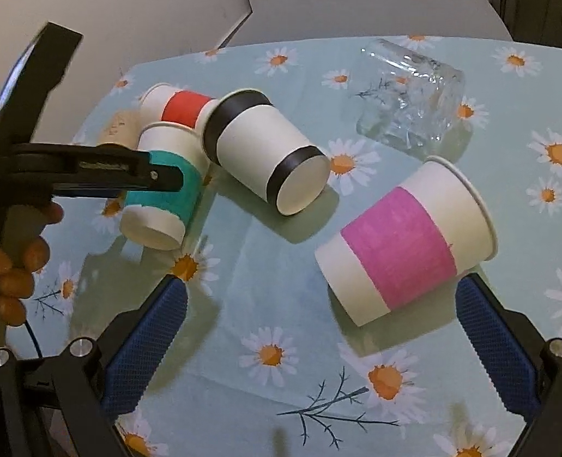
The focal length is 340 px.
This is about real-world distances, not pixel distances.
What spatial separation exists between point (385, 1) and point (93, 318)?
673 mm

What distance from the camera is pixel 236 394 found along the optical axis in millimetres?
204

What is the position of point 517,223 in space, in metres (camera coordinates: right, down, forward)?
(0.173, 0.002, 0.202)

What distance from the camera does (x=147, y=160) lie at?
0.184m

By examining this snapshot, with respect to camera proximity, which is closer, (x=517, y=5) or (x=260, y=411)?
(x=260, y=411)

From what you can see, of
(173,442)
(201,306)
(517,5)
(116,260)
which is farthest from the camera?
(517,5)

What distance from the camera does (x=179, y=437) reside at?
0.194 meters

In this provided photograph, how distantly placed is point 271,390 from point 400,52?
10.89 inches

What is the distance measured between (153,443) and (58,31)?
0.904 feet

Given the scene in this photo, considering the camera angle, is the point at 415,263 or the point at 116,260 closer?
the point at 415,263

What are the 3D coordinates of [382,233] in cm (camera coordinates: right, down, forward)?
(5.3, 0.3, 16.9)

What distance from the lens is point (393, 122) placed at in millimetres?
276

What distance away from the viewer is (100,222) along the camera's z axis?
0.331 meters

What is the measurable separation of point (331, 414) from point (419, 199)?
0.137 metres

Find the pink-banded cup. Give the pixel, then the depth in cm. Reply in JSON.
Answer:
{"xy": [405, 245], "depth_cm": 16.3}

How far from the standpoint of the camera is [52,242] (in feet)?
1.117

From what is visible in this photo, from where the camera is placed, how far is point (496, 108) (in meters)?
0.262

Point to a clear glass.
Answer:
(410, 103)

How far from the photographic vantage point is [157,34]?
94.3 cm

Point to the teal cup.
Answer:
[165, 196]
